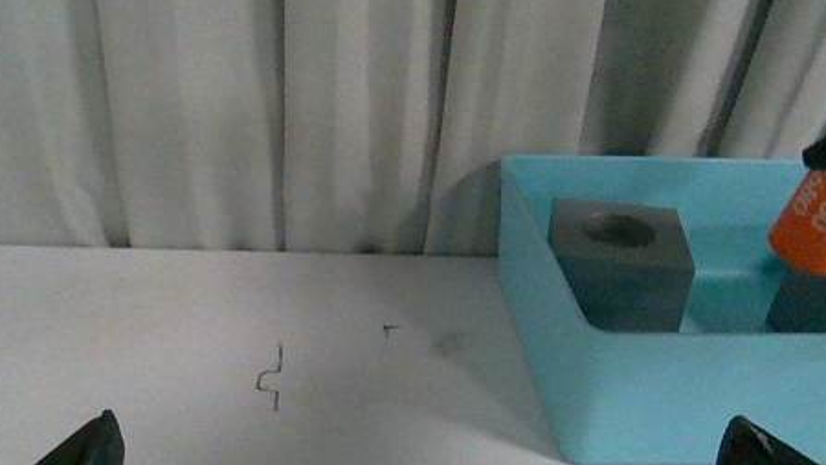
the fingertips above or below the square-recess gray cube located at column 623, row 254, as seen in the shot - below
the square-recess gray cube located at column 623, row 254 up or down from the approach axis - down
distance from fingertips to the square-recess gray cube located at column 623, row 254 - 16.2 in
